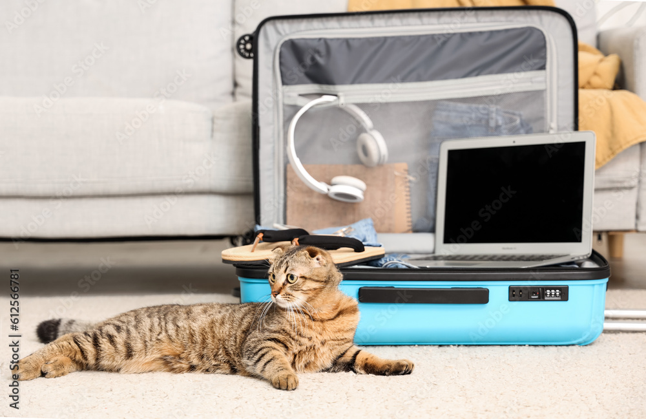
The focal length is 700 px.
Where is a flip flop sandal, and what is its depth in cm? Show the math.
Pixel: (302, 238)
Opposite edges: (223, 250), (382, 247)
Apparent span = sqrt((382 - 223)^2 + (250 - 247)^2) = 159 px
Real span ≈ 27.8 cm
Distance from the camera = focal length * real span / apparent span = 700 * 27.8 / 159 = 122.4 cm
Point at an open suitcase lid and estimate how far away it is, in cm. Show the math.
Pixel: (402, 84)
Opposite edges: (255, 115), (575, 48)
Apparent span = sqrt((575 - 255)^2 + (115 - 48)^2) = 327 px
Real span ≈ 69.3 cm
Distance from the camera = focal length * real span / apparent span = 700 * 69.3 / 327 = 148.3 cm
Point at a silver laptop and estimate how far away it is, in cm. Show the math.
Pixel: (514, 201)
Opposite edges: (409, 260), (593, 175)
Apparent span = sqrt((593 - 409)^2 + (260 - 175)^2) = 203 px
Real span ≈ 39.0 cm
Distance from the camera = focal length * real span / apparent span = 700 * 39.0 / 203 = 134.5 cm
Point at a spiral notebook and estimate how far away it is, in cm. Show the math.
Pixel: (341, 213)
Opposite edges: (287, 199), (409, 196)
Apparent span = sqrt((409 - 287)^2 + (199 - 196)^2) = 122 px
Real span ≈ 26.1 cm
Distance from the camera = focal length * real span / apparent span = 700 * 26.1 / 122 = 149.8 cm
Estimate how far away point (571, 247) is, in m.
1.309
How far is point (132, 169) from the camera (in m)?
1.529
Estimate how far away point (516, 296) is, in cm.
118.6
